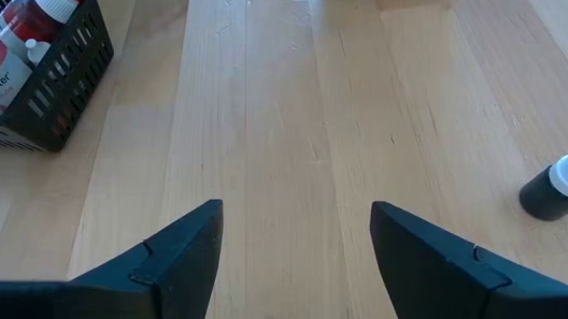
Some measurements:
* **depth to the spot at x=567, y=130:** 7.4 inches.
* **depth reading for the spot at x=359, y=305:** 6.1 inches.
* **d(the spot at x=179, y=232, the spot at x=567, y=130):** 8.0 inches.
* **the spot at x=344, y=135 camera range:** 7.8 inches.
* **depth to the spot at x=380, y=68:** 8.6 inches.
* **the spot at x=381, y=69 depth estimate:** 8.6 inches.
* **the spot at x=488, y=83-the spot at x=179, y=232 closer to camera:** The spot at x=179, y=232.
